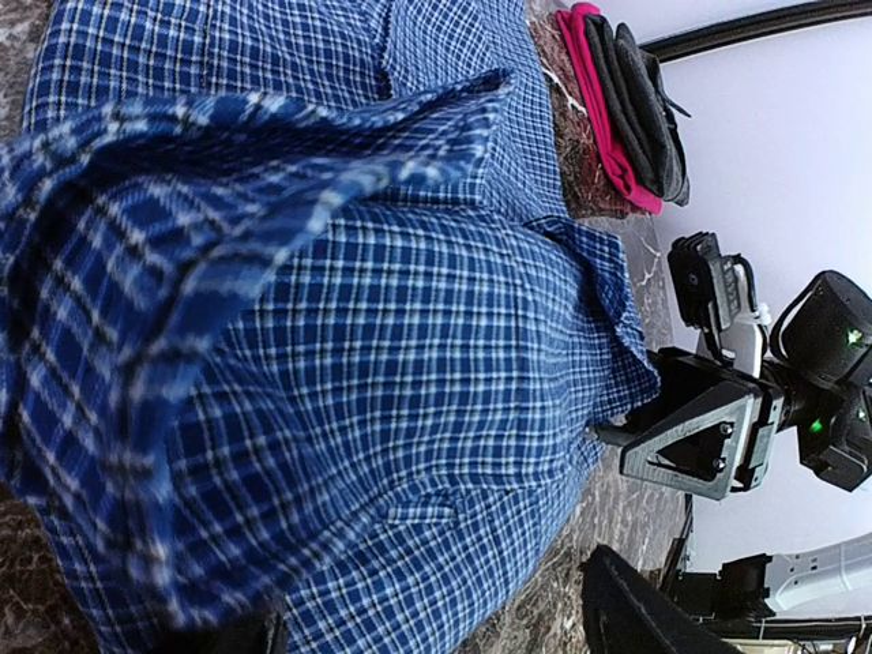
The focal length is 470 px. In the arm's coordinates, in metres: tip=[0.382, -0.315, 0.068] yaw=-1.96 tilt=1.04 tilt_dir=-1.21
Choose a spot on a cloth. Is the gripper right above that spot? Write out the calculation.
Cloth: at (316, 333)
Going straight down, the gripper lands at: (345, 553)
Gap right in the image ≈ -0.013 m
Gap up in the image ≈ 0.056 m
Image right, in the arm's axes = (cos(yaw), sin(yaw)) = (cos(-1.96), sin(-1.96)) = (-0.379, -0.925)
Image up, in the arm's axes = (-sin(yaw), cos(yaw)) = (0.925, -0.379)
Move = gap right × image right + gap up × image up = -0.013 × (-0.379, -0.925) + 0.056 × (0.925, -0.379) = (0.057, -0.009) m
Target = tip + move = (0.382, -0.315) + (0.057, -0.009) = (0.439, -0.324) m
Length of the move = √(0.057² + (-0.009)²) = 0.058 m
Lined up (within 0.02 m)? 0.058 ≥ 0.02, so no
